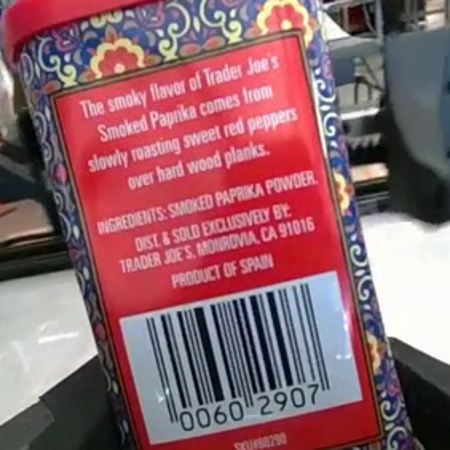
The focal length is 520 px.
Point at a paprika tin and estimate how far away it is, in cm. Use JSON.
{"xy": [216, 267], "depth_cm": 7.3}
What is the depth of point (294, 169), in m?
0.071
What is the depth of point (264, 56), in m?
0.070
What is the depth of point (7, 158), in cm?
59.9
